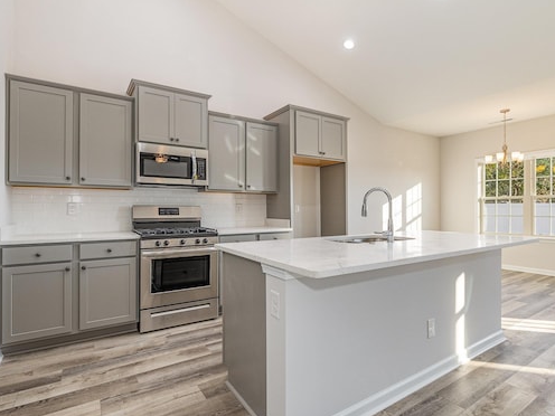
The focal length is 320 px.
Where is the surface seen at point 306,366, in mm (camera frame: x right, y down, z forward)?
(141, 781, 1574)

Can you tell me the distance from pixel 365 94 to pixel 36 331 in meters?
5.19

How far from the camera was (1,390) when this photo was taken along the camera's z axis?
6.78 ft

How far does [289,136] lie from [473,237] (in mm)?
2338

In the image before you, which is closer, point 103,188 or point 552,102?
point 103,188

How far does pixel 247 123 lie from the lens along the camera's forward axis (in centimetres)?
400

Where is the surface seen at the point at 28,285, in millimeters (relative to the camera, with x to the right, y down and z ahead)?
(-1970, 616, 2548)

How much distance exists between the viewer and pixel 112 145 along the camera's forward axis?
315cm

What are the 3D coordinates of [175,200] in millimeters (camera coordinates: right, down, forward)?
(-1207, -85, 3793)

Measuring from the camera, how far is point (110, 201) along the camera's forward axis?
3.48 m

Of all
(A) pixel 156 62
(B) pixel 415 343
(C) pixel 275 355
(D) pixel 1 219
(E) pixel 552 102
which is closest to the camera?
(C) pixel 275 355

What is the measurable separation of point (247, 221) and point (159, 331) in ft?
5.85

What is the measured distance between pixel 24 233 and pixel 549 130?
756cm

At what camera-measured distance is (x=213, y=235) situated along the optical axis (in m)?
3.36

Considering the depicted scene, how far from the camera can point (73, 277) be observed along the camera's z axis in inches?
107

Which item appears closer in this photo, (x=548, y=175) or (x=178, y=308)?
(x=178, y=308)

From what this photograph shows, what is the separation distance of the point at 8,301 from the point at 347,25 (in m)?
4.54

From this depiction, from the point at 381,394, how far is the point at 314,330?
2.26ft

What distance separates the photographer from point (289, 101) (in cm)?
485

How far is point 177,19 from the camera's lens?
4.03 meters

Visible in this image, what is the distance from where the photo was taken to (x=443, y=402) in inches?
75.2

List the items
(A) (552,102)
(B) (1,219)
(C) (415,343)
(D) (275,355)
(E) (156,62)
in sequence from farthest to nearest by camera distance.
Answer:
(A) (552,102) → (E) (156,62) → (B) (1,219) → (C) (415,343) → (D) (275,355)

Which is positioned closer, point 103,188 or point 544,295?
point 103,188
